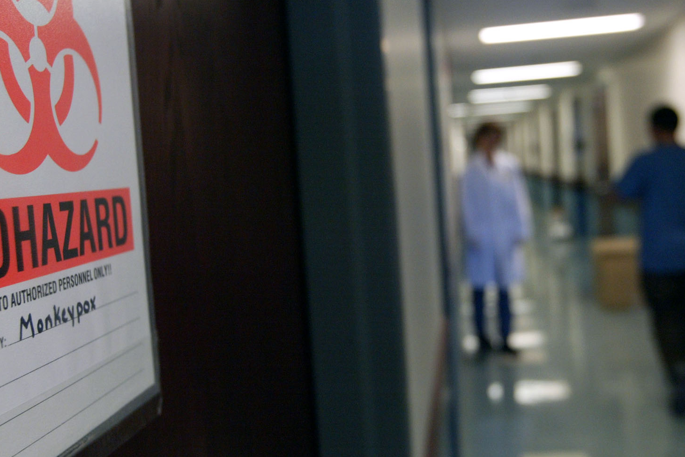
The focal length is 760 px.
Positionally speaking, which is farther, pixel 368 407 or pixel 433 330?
pixel 433 330

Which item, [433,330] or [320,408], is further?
[433,330]

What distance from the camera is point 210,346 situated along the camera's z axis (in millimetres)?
698

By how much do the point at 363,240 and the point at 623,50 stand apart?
7.90m

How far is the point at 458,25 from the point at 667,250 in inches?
110

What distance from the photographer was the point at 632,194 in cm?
409

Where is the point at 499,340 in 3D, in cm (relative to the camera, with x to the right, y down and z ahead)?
(115, 82, 563)

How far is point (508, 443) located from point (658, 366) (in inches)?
65.7

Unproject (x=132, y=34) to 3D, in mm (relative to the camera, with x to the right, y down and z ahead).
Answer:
(-152, -141, 541)

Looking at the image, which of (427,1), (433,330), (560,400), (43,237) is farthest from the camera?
(560,400)

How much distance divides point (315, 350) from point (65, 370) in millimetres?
620

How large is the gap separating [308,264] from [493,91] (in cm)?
1093

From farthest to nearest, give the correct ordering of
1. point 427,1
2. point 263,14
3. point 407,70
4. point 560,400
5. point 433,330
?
point 560,400 > point 427,1 > point 433,330 > point 407,70 > point 263,14

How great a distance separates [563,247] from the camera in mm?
11734

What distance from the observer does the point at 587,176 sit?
40.0 feet

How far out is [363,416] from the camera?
1.03 m

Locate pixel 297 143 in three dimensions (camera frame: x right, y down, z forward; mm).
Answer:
(-60, -114, 1005)

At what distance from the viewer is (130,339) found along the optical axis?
515 mm

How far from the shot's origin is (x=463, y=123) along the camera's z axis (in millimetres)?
20485

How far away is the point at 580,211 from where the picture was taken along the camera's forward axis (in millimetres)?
12680

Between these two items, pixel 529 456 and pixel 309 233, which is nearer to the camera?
pixel 309 233

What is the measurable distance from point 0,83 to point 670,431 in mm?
4039

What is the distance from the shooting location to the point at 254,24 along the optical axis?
2.92 ft
